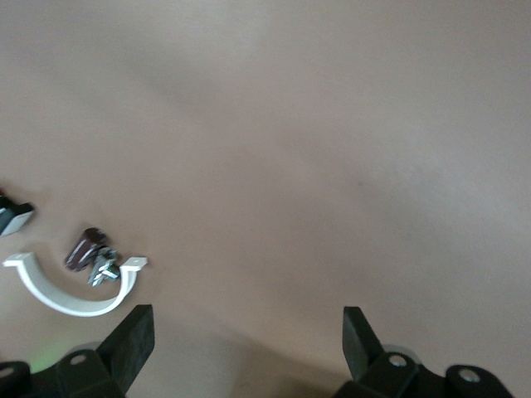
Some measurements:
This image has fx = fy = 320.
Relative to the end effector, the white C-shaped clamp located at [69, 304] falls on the left.
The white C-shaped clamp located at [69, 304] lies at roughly 48 cm from the camera.
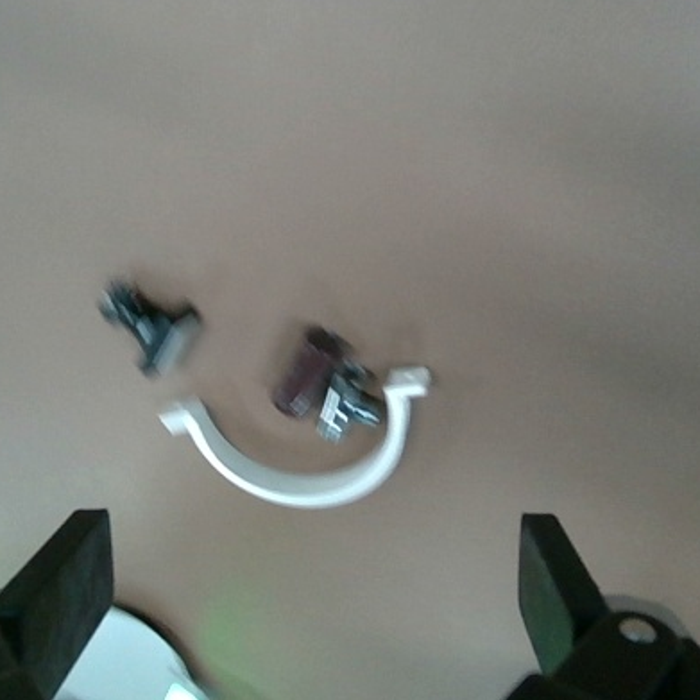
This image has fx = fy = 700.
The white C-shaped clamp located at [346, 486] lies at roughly 52 cm from the camera.
